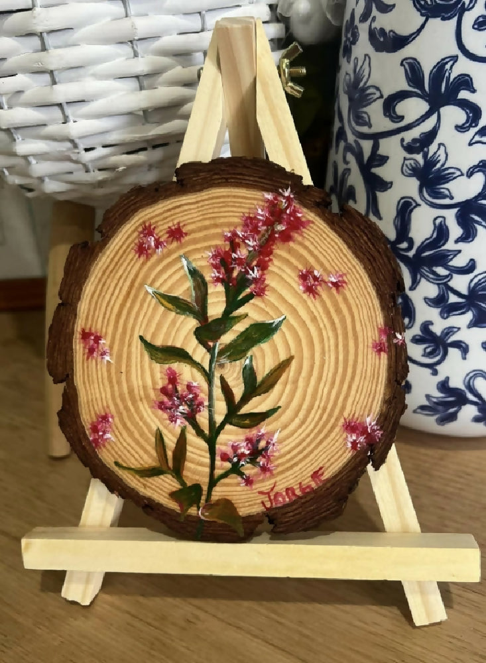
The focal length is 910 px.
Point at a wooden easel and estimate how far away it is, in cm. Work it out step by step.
Location: (319, 557)
Opposite edges: (231, 23), (268, 571)
Size in the image = √((268 − 231)² + (571 − 23)²) = 549 px
Real size ≈ 16.0 cm
Distance from the camera = focal length × real size / size in the image = 910 × 16.0 / 549 = 26.5 cm
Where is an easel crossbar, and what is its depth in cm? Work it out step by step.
Location: (260, 553)
Opposite edges: (22, 547), (476, 560)
Size in the image = √((476 − 22)² + (560 − 547)²) = 454 px
Real size ≈ 13.0 cm
Distance from the camera = focal length × real size / size in the image = 910 × 13.0 / 454 = 26.1 cm
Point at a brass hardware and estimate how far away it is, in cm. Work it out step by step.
Location: (291, 70)
Opposite edges: (290, 44), (292, 95)
Size in the image = √((292 − 290)² + (95 − 44)²) = 51 px
Real size ≈ 1.6 cm
Distance from the camera = focal length × real size / size in the image = 910 × 1.6 / 51 = 28.5 cm
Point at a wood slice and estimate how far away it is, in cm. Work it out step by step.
Location: (244, 362)
Opposite edges: (223, 160), (239, 540)
Size in the image = √((239 − 223)² + (540 − 160)²) = 380 px
Real size ≈ 10.9 cm
Distance from the camera = focal length × real size / size in the image = 910 × 10.9 / 380 = 26.1 cm
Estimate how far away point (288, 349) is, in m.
0.26
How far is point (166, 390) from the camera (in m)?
0.26
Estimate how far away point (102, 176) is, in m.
0.30
